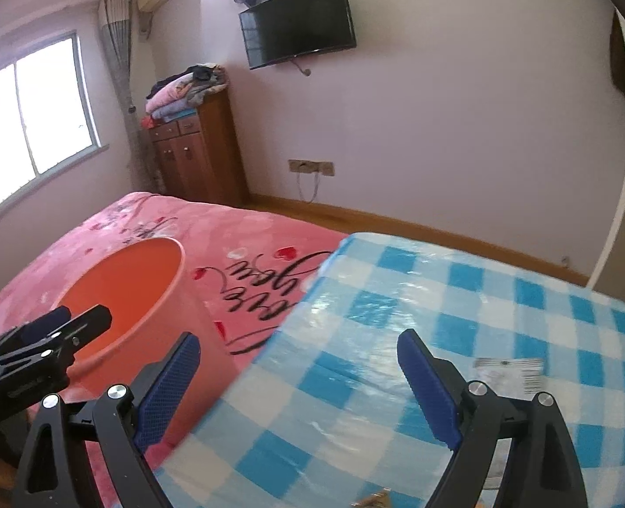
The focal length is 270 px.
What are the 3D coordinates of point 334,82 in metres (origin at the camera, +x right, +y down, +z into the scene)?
(0.130, -0.943, 1.263)

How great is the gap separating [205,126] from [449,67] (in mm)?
1567

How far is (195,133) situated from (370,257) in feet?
5.88

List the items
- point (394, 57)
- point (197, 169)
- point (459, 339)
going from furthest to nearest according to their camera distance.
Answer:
point (197, 169), point (394, 57), point (459, 339)

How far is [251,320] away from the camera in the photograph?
493 mm

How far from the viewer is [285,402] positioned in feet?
0.82

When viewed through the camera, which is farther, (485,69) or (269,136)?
(269,136)

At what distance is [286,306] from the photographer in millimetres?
509

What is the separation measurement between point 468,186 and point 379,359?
4.100 ft

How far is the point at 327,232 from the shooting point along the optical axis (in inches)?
27.60

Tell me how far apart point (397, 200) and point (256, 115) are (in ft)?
3.66

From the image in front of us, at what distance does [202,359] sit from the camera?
25.8 cm

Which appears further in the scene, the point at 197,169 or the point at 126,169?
the point at 126,169

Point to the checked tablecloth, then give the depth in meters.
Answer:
(431, 303), 0.332 meters

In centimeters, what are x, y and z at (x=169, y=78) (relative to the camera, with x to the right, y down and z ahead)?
(-103.0, -130.6, 146.9)

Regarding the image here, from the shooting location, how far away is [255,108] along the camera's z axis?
5.437 ft

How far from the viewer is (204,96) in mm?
1512

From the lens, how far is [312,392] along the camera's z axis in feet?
0.84

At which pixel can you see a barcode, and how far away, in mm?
[512,372], 224 mm
